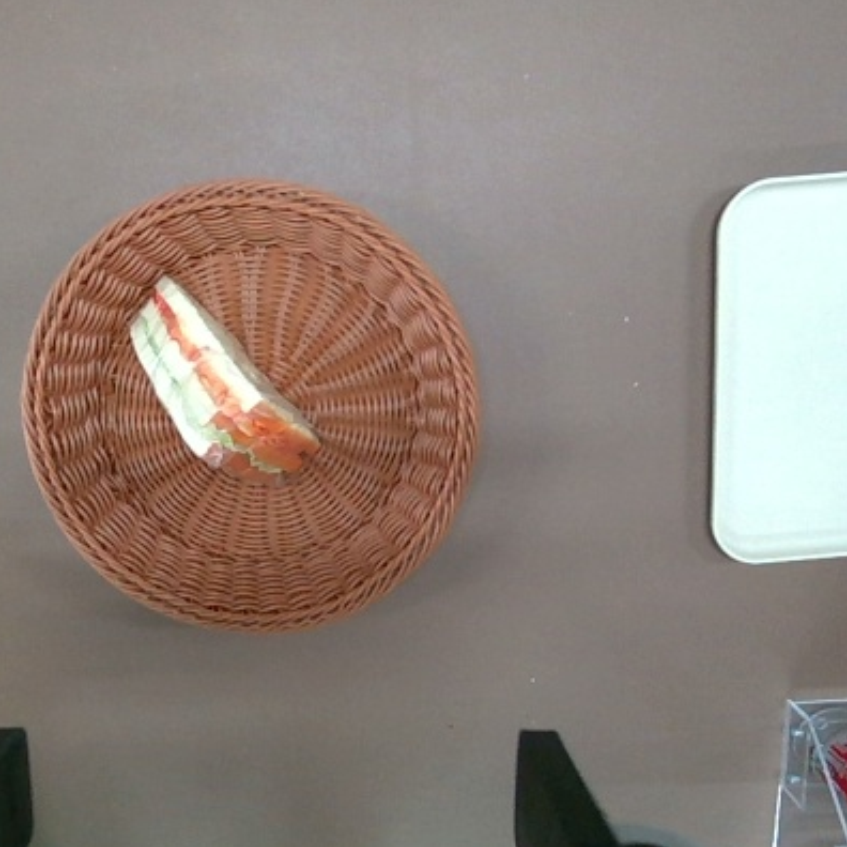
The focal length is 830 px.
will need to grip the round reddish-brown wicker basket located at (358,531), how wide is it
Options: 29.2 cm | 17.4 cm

29.2 cm

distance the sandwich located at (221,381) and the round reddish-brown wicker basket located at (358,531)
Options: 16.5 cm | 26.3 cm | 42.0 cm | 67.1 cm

16.5 cm

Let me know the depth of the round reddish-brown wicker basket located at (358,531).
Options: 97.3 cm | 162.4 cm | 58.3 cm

58.3 cm

